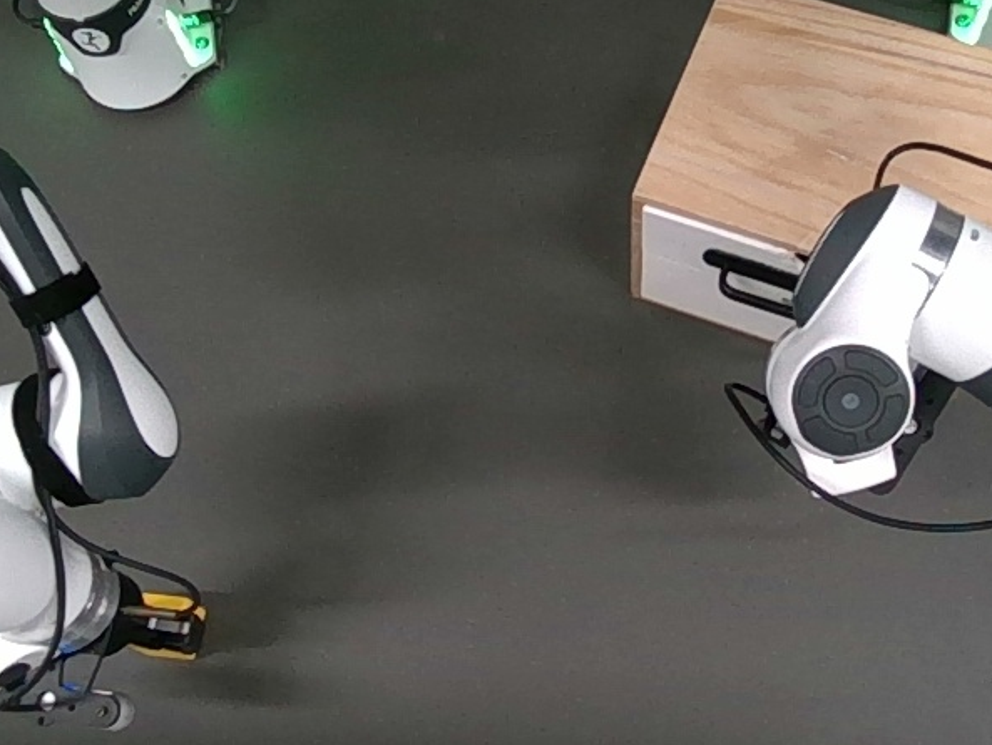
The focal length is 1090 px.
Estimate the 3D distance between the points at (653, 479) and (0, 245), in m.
0.620
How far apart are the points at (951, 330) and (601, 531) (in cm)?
48.7
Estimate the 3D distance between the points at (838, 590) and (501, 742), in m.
0.349
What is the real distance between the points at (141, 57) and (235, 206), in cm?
19.4
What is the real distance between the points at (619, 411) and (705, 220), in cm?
23.9
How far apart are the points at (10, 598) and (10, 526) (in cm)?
4.7
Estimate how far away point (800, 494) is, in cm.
107.4
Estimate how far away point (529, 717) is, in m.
1.014
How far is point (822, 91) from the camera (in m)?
0.986
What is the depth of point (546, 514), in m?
1.081
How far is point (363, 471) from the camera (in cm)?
110.4
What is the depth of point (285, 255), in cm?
119.4
